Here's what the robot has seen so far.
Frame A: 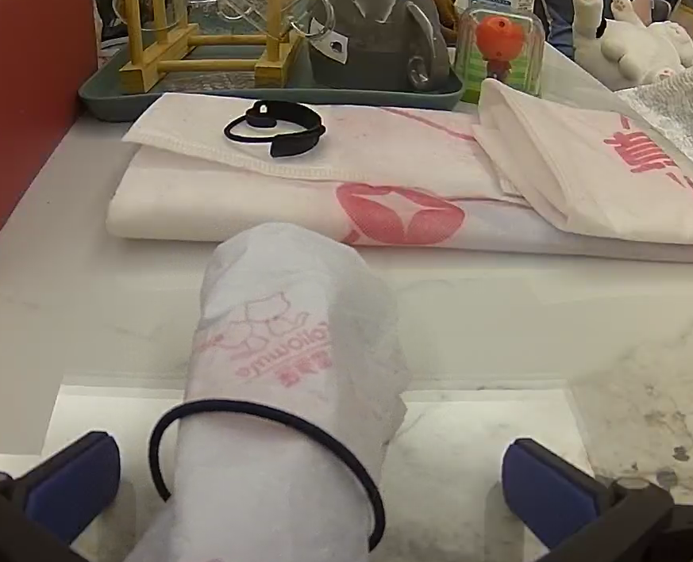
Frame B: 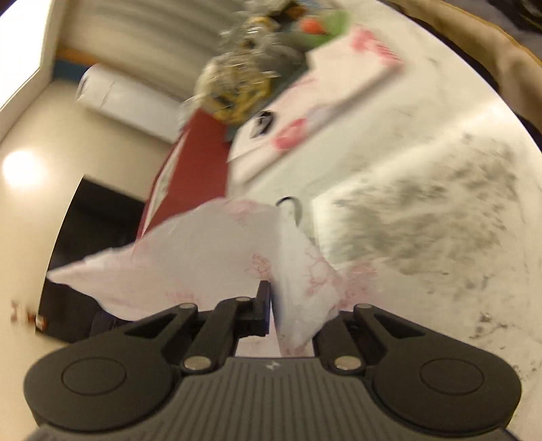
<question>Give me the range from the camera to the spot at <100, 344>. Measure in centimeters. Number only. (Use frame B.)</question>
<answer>5.5</answer>
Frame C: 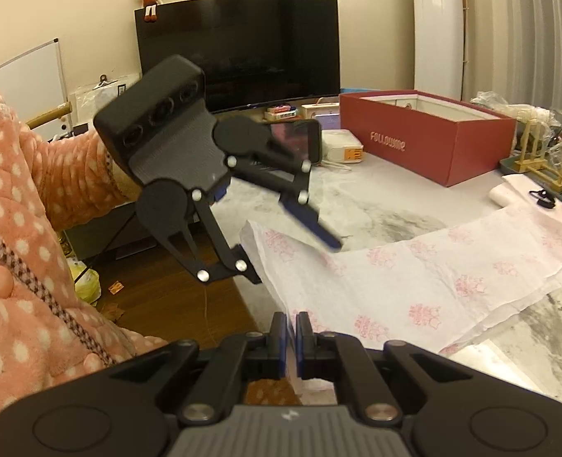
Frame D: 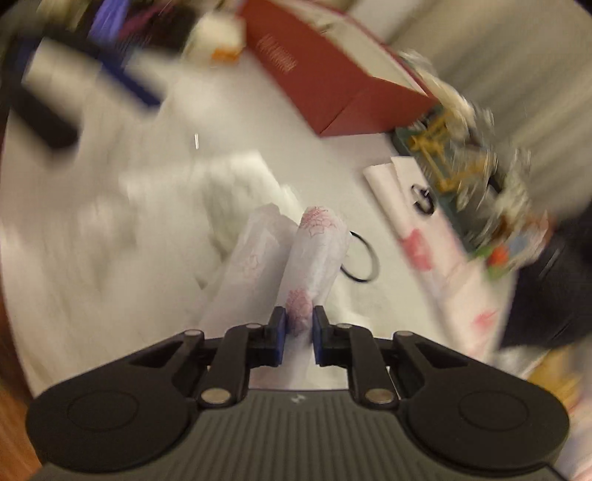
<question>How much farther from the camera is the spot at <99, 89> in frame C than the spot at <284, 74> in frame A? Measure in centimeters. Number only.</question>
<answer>98.0</answer>
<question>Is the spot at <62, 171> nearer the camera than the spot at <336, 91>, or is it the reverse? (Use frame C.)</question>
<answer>spot at <62, 171></answer>
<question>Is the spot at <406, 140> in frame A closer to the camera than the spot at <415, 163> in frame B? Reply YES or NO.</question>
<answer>NO</answer>
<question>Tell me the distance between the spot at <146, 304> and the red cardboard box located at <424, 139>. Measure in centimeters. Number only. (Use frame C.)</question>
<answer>132.2</answer>
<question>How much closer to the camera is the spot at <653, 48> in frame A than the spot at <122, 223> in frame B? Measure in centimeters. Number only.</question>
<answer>33.8</answer>
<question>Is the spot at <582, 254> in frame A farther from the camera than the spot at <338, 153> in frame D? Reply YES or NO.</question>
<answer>NO</answer>
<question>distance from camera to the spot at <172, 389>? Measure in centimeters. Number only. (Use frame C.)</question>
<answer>6.5</answer>
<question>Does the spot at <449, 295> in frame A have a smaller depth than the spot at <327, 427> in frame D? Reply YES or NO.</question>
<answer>NO</answer>
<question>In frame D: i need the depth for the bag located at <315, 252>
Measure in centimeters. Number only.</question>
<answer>12.9</answer>
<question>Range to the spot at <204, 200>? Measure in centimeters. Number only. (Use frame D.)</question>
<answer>20.7</answer>
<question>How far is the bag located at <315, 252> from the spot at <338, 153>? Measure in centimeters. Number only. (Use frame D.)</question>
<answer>23.8</answer>
